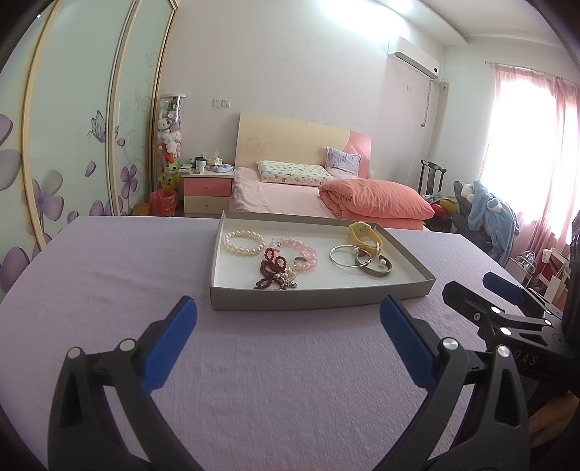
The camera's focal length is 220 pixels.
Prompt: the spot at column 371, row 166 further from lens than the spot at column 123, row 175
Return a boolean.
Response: true

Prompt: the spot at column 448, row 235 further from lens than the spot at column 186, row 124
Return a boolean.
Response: false

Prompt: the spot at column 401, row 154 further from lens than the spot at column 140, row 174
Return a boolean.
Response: true

